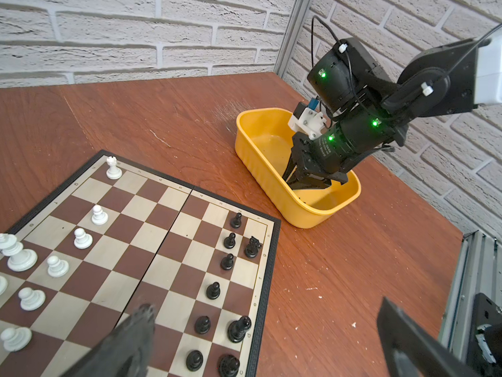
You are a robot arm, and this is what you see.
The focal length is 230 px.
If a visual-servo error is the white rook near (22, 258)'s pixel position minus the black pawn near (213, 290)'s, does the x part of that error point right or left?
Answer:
Left.
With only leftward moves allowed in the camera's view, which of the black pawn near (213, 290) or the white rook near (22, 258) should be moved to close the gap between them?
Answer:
The black pawn.
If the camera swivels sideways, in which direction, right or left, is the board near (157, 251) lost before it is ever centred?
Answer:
Right.
